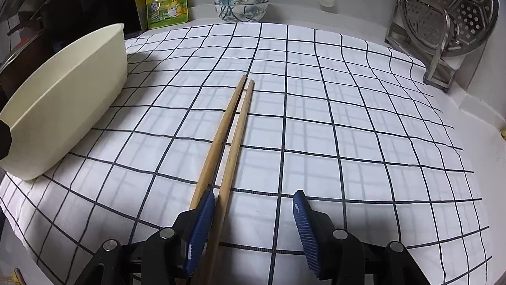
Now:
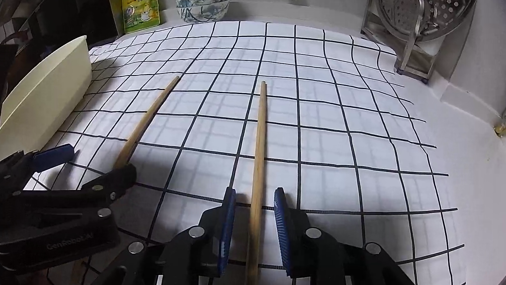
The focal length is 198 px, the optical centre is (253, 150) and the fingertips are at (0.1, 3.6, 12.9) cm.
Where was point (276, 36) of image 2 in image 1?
[324, 43]
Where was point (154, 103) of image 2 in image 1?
[230, 101]
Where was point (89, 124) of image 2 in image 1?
[141, 120]
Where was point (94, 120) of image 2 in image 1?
[147, 116]
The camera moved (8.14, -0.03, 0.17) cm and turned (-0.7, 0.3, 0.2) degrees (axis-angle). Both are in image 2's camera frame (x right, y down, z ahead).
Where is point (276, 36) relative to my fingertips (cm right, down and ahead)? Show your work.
Match in image 1: (324, 43)
Lens distortion: too large to triangulate
Depth: about 28.1 cm
Right of the camera: about 3.8 cm
Down from the camera: about -18.3 cm
Offset = (right, down, depth) - fingertips = (3.8, -18.3, 28.1) - (0.1, 3.6, 12.9) = (3.7, -21.9, 15.2) cm
Between the fingers? no
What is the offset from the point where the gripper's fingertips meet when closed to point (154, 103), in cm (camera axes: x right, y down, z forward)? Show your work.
Match in image 1: (230, 101)
Lens distortion: too large to triangulate
Depth: about 19.1 cm
Right of the camera: about -10.7 cm
Down from the camera: about -5.1 cm
Offset = (right, down, depth) - fingertips = (-10.7, -5.1, 19.1) - (0.1, 3.6, 12.9) = (-10.8, -8.7, 6.2) cm
Between the fingers? no
